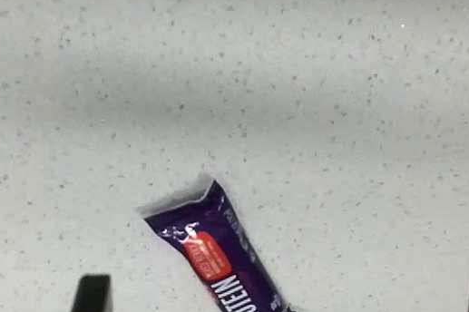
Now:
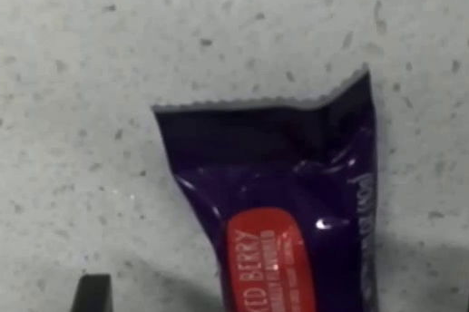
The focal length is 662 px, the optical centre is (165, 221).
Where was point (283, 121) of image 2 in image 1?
[191, 206]
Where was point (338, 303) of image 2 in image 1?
[236, 255]
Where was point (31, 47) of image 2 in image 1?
[83, 208]
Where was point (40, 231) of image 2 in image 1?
[107, 270]
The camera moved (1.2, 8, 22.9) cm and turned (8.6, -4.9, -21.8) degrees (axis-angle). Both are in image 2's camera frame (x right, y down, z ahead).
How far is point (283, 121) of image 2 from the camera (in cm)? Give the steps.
In image 1: (191, 206)
Lens distortion: small
With the camera's turn undone = (191, 206) rotated by (-8.6, 4.9, 21.8) degrees = (232, 325)
Disparity in y = 325 − 121 = 204 px
Pixels from centre = 325 − 221 = 104 px
Depth = (focal length × move down − pixels from centre × move ahead) ÷ disparity = (662 × 8 − 104 × 22.9) ÷ 204 = (5296 − 2381.6) ÷ 204 = 2914.4 ÷ 204 = 14.3 cm
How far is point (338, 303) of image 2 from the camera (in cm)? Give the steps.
In image 1: (236, 255)
Lens distortion: small
With the camera's turn undone = (236, 255) rotated by (-8.6, 4.9, 21.8) degrees = (257, 391)
Disparity in y = 391 − 303 = 88 px
Pixels from centre = 391 − 221 = 170 px
Depth = (focal length × move down − pixels from centre × move ahead) ÷ disparity = (662 × 8 − 170 × 22.9) ÷ 88 = (5296 − 3893) ÷ 88 = 1403 ÷ 88 = 15.9 cm
